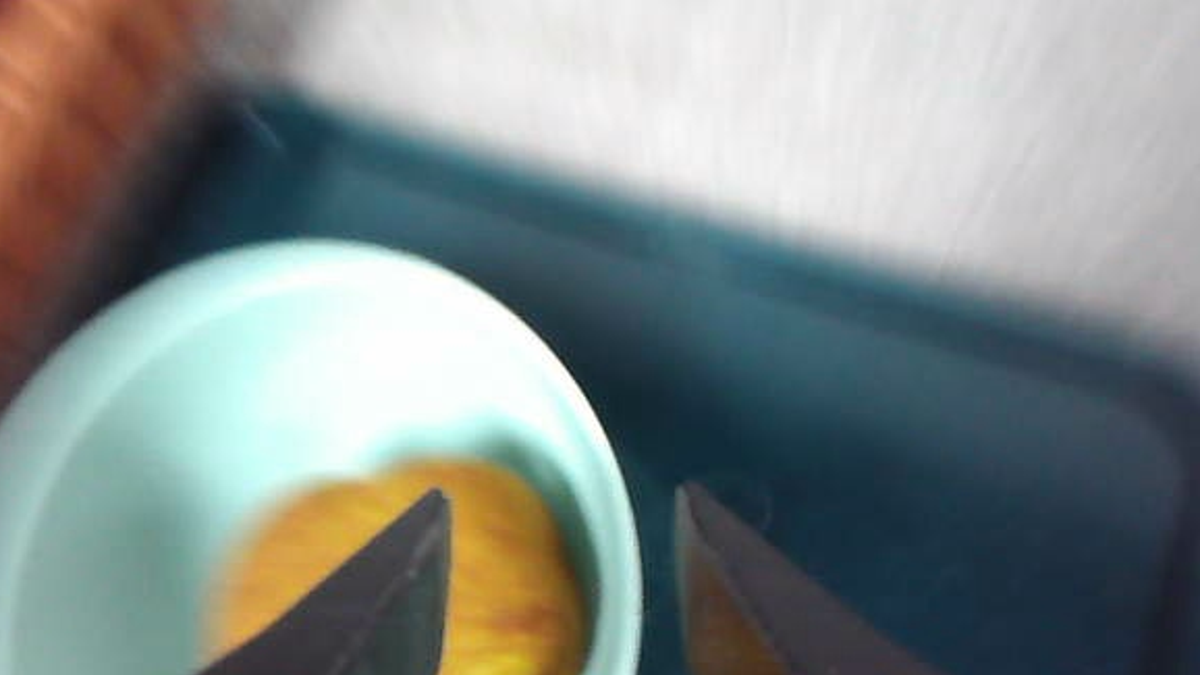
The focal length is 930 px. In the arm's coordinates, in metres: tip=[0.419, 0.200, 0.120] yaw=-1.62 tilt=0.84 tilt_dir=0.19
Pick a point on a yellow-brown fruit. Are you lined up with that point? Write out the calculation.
Yellow-brown fruit: at (511, 630)
Where the gripper would land, going straight down: (612, 560)
Offset right in the picture ~ -0.020 m
Offset up in the picture ~ -0.009 m
Picture right, in the arm's axes = (cos(yaw), sin(yaw)) = (cos(-1.62), sin(-1.62)) = (-0.049, -0.999)
Picture up, in the arm's axes = (-sin(yaw), cos(yaw)) = (0.999, -0.049)
Move = offset right * picture right + offset up * picture up = -0.020 * (-0.049, -0.999) + (-0.009) * (0.999, -0.049) = (-0.008, 0.020) m
Target = tip + move = (0.419, 0.200) + (-0.008, 0.020) = (0.411, 0.220) m
Distance to move = sqrt((-0.008)**2 + 0.020**2) = 0.022 m
Lined up (within 0.02 m)? 0.022 >= 0.02, so no
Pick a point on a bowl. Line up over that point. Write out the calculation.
Bowl: at (192, 401)
Where the gripper would land, going straight down: (612, 560)
Offset right in the picture ~ -0.086 m
Offset up in the picture ~ 0.035 m
Picture right, in the arm's axes = (cos(yaw), sin(yaw)) = (cos(-1.62), sin(-1.62)) = (-0.049, -0.999)
Picture up, in the arm's axes = (-sin(yaw), cos(yaw)) = (0.999, -0.049)
Move = offset right * picture right + offset up * picture up = -0.086 * (-0.049, -0.999) + 0.035 * (0.999, -0.049) = (0.039, 0.084) m
Target = tip + move = (0.419, 0.200) + (0.039, 0.084) = (0.458, 0.284) m
Distance to move = sqrt(0.039**2 + 0.084**2) = 0.093 m
Lined up before moving (within 0.02 m)? 0.093 >= 0.02, so no
